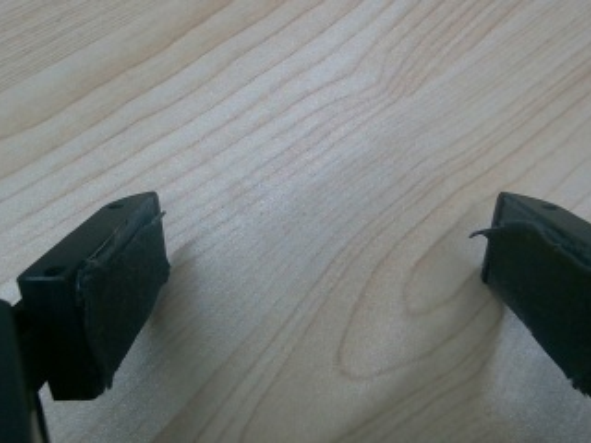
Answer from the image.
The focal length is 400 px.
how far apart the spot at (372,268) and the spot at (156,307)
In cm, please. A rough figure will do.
6cm
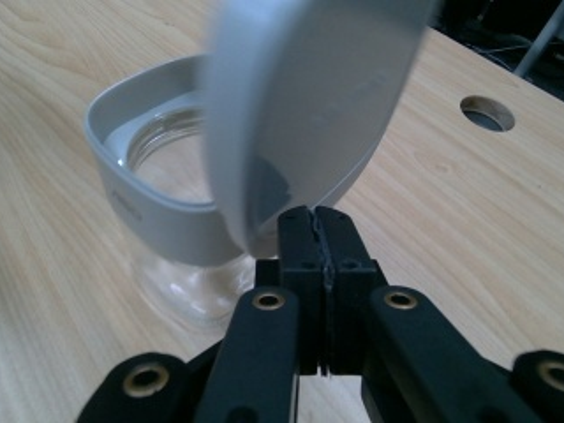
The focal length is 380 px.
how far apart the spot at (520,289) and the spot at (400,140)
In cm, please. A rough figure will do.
14cm
